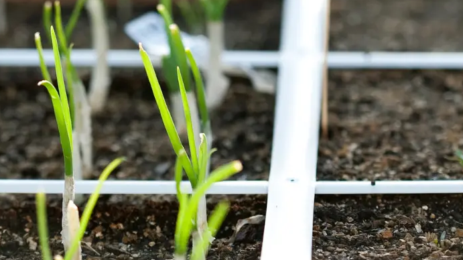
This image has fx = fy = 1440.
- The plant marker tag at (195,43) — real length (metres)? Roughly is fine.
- Approx. 0.17 metres.
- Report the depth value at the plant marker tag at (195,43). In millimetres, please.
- Approx. 1524 millimetres.
